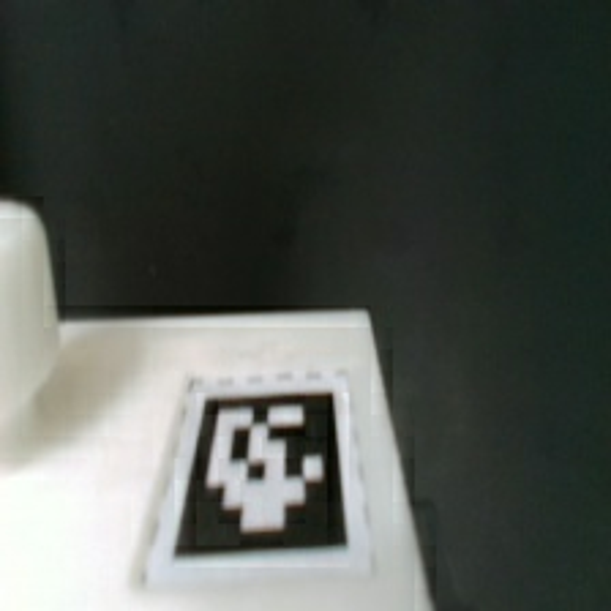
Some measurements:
Q: What's the depth to the spot at 557,230?
A) 0.080 metres
B) 0.028 metres
C) 0.134 metres
D) 0.048 metres
A: C) 0.134 metres
Q: does the spot at 263,287 exceed 0.1 metres in distance from the camera
A) No
B) Yes
A: B) Yes
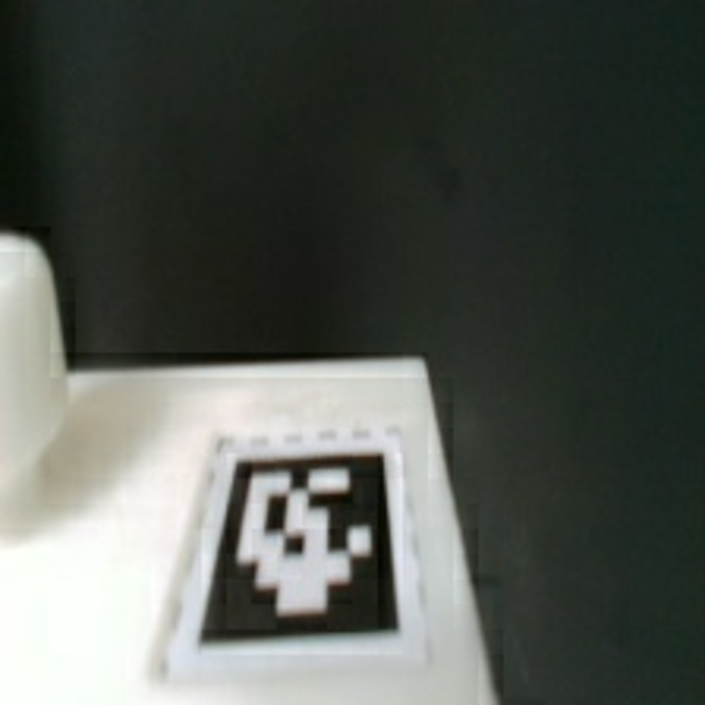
Q: What's the depth to the spot at 432,33?
A) 0.121 metres
B) 0.063 metres
A: A) 0.121 metres
Q: does the spot at 325,212 exceed 0.061 metres in distance from the camera
A) No
B) Yes
A: B) Yes
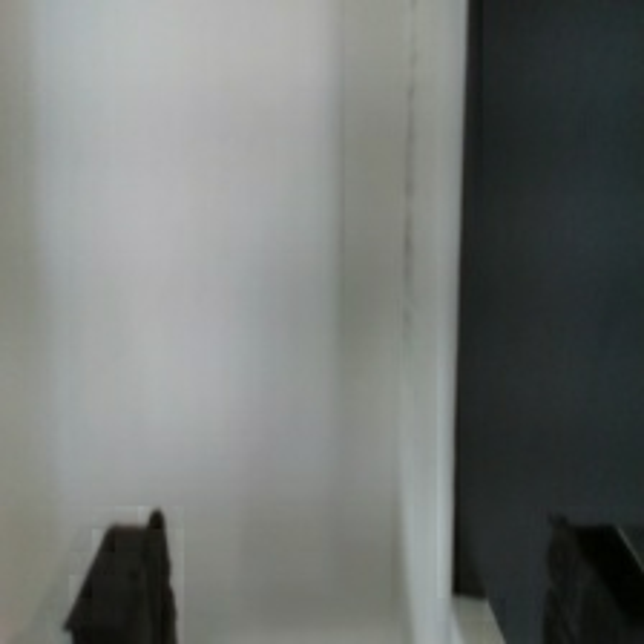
Q: What's the depth to the spot at 576,378?
A) 0.208 metres
B) 0.101 metres
A: A) 0.208 metres
Q: does the spot at 306,355 exceed 0.32 metres in distance from the camera
A) No
B) Yes
A: A) No
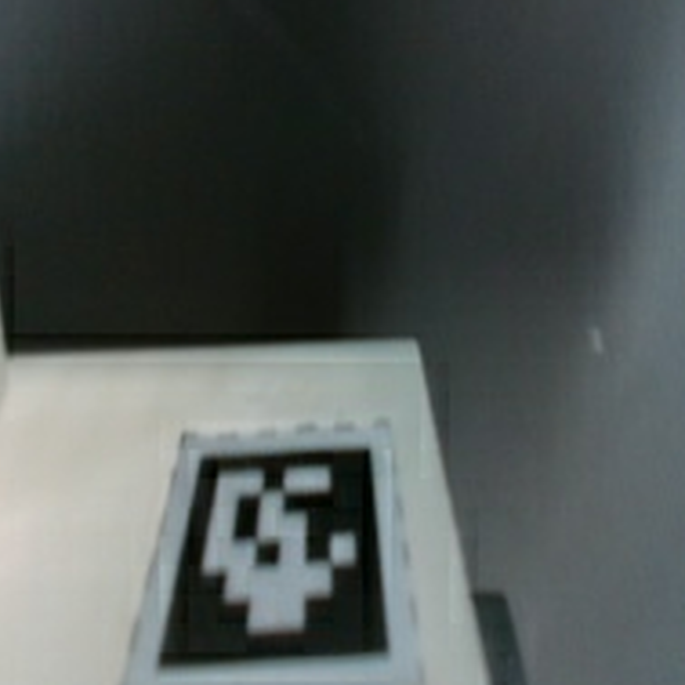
Q: What's the depth to the spot at 505,27?
A) 0.063 metres
B) 0.090 metres
C) 0.129 metres
D) 0.186 metres
A: B) 0.090 metres
Q: does the spot at 447,331 exceed 0.2 metres in distance from the camera
A) Yes
B) No
A: B) No
